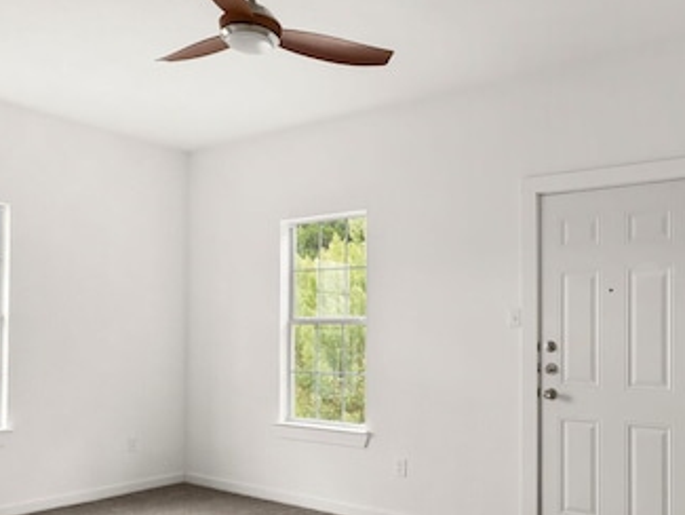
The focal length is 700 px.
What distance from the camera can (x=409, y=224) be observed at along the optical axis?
4546 mm

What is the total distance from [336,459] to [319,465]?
169 mm

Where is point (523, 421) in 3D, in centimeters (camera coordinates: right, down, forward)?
(104, 94, 388)

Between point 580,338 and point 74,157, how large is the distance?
12.4ft

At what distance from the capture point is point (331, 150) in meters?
5.02

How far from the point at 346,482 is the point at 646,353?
2.21 metres

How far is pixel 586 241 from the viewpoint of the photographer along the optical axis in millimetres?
3770

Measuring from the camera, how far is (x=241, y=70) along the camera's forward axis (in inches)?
166

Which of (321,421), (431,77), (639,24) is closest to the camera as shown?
(639,24)

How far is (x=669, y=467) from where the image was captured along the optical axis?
11.0 ft

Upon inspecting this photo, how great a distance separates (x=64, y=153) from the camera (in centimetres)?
525

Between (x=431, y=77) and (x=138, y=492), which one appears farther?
(x=138, y=492)

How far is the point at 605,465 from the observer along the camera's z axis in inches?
141

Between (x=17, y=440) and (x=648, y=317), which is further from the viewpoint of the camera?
(x=17, y=440)

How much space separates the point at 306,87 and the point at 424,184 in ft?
3.08

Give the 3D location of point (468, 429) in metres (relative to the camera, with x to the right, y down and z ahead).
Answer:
(0.77, 1.05, 4.13)

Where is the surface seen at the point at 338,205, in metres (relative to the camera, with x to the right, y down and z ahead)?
(-0.02, -0.35, 4.96)

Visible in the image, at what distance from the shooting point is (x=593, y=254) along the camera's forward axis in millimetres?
3742

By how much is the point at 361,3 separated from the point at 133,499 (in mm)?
3842

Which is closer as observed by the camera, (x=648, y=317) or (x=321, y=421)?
(x=648, y=317)

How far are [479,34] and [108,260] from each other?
3.27 metres

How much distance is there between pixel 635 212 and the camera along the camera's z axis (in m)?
3.62

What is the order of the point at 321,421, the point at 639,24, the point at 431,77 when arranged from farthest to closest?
the point at 321,421, the point at 431,77, the point at 639,24
